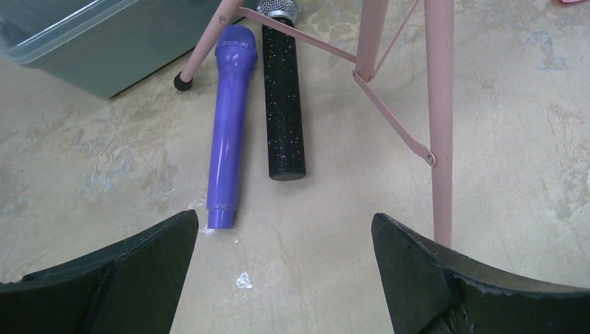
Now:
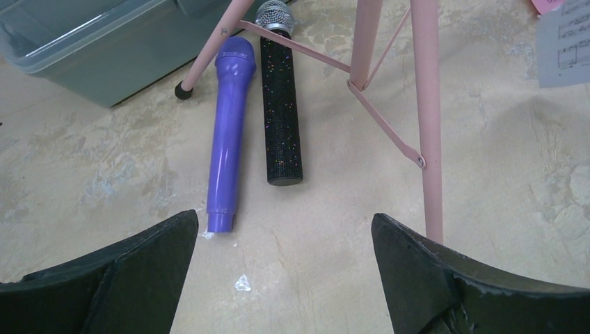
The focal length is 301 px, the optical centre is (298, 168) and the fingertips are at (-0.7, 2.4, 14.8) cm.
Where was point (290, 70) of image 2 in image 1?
[293, 60]
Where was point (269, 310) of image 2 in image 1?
[271, 308]
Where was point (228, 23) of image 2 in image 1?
[227, 10]
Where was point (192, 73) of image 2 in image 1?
[191, 63]
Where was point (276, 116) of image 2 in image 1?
[278, 108]
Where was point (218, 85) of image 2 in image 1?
[219, 76]
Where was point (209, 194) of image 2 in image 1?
[209, 189]
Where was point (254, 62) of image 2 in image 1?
[255, 52]
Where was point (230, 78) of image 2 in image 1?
[231, 69]
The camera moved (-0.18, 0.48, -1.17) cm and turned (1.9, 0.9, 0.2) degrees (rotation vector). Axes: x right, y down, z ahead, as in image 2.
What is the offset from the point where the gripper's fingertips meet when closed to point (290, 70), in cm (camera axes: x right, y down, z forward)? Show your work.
Same point in image 1: (293, 60)
Lens distortion: small
With the camera's turn undone = (293, 60) rotated by (-1.9, -0.9, -0.2) degrees = (288, 71)
Shift in x = 288 - 290 = -2 px, too small to triangulate
Depth ≈ 35.6 cm
Right of the camera = (x - centre x) · depth / focal length = (290 - 298) · 35.6 / 301 = -0.9 cm
Down from the camera = (y - centre y) · depth / focal length = (70 - 168) · 35.6 / 301 = -11.6 cm
Offset = (right, down, depth) - fingertips = (-0.9, -11.6, 35.6) - (-0.7, 2.4, 14.8) = (-0.2, -14.0, 20.8) cm
Between the fingers? no
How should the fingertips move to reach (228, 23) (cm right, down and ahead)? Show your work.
Same point in image 1: (227, 10)
Lens distortion: small
With the camera's turn undone = (227, 10) rotated by (-1.9, -0.9, -0.2) degrees = (223, 22)
Shift in x = 223 - 228 = -5 px, too small to triangulate
Depth ≈ 25.7 cm
Right of the camera = (x - centre x) · depth / focal length = (228 - 298) · 25.7 / 301 = -6.0 cm
Down from the camera = (y - centre y) · depth / focal length = (23 - 168) · 25.7 / 301 = -12.4 cm
Offset = (right, down, depth) - fingertips = (-6.0, -12.4, 25.7) - (-0.7, 2.4, 14.8) = (-5.3, -14.8, 10.9) cm
Between the fingers? no
